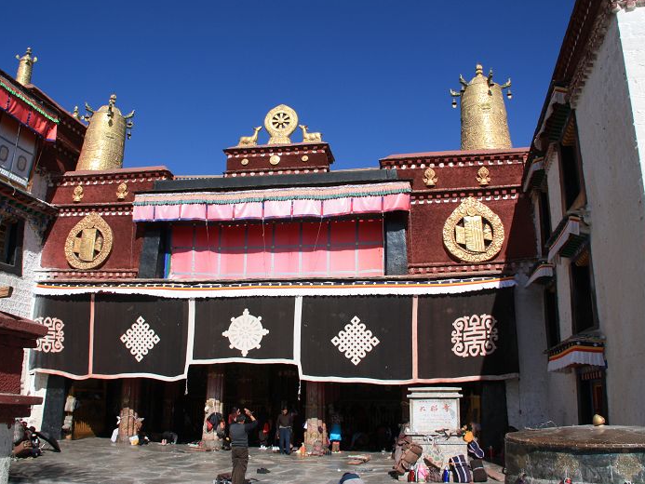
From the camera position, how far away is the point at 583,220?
32.5 feet

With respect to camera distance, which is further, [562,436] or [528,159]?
[528,159]

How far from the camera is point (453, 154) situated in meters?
15.3

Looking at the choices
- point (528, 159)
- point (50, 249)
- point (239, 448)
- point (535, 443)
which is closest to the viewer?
point (535, 443)

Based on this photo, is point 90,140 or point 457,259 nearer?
point 457,259

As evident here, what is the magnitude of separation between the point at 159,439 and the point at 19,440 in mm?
5078

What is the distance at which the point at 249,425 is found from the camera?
9.13 meters

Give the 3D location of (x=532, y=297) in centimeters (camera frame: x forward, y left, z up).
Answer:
(1373, -478, -126)

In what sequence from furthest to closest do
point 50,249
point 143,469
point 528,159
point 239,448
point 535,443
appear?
point 50,249
point 528,159
point 143,469
point 239,448
point 535,443

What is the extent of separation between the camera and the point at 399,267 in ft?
48.4

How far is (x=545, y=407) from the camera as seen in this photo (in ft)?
43.2

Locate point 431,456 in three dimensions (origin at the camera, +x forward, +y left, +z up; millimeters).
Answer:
(10251, -1851, -3649)

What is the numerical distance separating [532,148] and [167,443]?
11.9 metres

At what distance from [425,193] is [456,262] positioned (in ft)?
6.35

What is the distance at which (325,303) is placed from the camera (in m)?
14.4

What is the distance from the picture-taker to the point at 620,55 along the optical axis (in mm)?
8431

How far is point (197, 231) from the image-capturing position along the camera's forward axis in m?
16.2

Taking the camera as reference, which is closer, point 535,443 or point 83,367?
point 535,443

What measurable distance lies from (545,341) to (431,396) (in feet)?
13.5

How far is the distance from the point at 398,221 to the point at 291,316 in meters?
3.57

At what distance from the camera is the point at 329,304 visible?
1436 cm

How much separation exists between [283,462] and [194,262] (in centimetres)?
587

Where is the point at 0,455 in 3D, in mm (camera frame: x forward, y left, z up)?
(4104, 2227, -1477)
